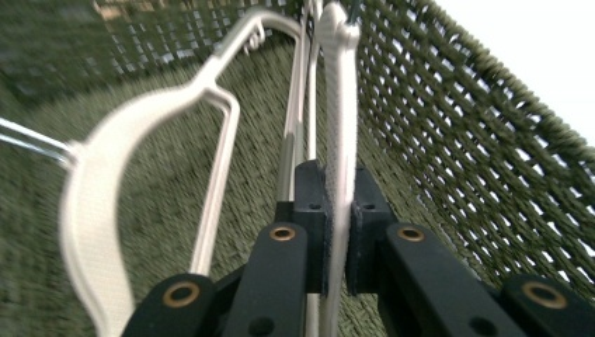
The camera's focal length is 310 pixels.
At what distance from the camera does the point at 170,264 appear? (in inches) 7.7 in
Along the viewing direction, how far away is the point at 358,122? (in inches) 10.7 in
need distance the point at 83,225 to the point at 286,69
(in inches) 8.3 in
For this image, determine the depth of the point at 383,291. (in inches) 3.0 in
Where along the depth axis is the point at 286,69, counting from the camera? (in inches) 11.4 in
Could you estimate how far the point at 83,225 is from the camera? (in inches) 5.4 in
